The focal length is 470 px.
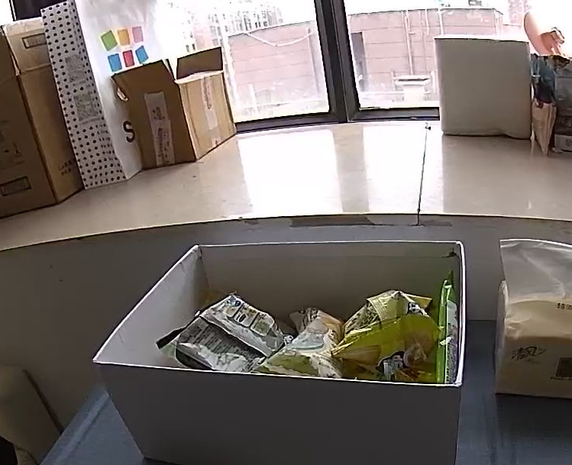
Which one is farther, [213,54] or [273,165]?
[213,54]

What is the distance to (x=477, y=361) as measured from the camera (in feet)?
1.446

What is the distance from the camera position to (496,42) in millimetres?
696

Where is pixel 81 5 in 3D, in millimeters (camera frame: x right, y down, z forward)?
(-378, -453, 759)

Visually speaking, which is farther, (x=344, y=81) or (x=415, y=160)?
(x=344, y=81)

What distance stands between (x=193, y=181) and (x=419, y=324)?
49.9 centimetres

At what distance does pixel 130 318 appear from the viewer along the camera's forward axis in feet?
1.341

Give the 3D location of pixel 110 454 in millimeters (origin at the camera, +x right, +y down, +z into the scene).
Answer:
(-180, 211, 407)

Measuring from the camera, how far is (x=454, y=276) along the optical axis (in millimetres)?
430

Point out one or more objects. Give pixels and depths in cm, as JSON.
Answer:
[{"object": "white box", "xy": [290, 433], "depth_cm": 31.7}, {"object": "tissue pack", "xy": [565, 334], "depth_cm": 34.6}]

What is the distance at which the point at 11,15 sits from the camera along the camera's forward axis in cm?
102.8

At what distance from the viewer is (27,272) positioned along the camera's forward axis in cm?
69.9

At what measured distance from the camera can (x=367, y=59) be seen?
0.984m

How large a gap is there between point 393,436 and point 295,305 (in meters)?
0.239

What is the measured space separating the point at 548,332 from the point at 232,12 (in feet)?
3.153

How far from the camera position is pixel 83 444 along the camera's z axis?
0.426 metres

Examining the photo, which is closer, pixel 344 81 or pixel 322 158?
pixel 322 158

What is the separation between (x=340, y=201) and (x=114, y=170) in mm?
529
